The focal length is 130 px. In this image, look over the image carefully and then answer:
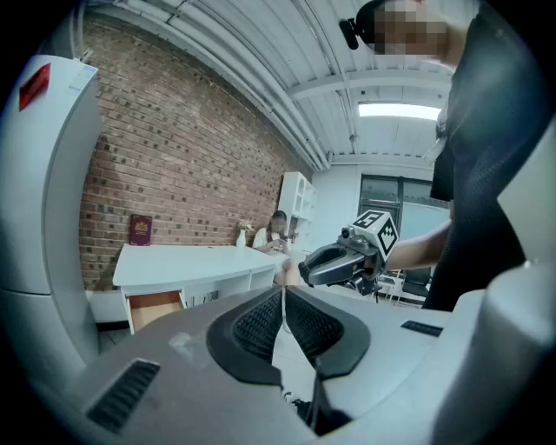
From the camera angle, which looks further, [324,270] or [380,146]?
[380,146]

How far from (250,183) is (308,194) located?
44.87 inches

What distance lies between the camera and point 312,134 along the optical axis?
1751 millimetres

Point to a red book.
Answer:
[140,229]

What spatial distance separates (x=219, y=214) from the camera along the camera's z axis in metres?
1.255

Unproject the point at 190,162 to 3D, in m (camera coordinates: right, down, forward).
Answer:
(-0.754, -0.502, 0.927)

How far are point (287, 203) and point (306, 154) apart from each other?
1156 mm

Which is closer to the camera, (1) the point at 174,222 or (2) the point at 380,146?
(1) the point at 174,222

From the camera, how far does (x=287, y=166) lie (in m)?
2.135

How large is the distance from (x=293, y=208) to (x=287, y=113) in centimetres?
131.1

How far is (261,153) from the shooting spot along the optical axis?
159.1 cm

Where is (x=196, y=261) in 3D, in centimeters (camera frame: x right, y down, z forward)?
(-55.7, 26.5, 77.3)

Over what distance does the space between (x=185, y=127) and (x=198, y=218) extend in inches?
31.60

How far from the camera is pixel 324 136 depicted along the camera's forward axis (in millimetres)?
2181

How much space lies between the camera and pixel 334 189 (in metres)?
2.770

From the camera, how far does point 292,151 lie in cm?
219.1

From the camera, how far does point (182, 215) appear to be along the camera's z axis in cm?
95.4
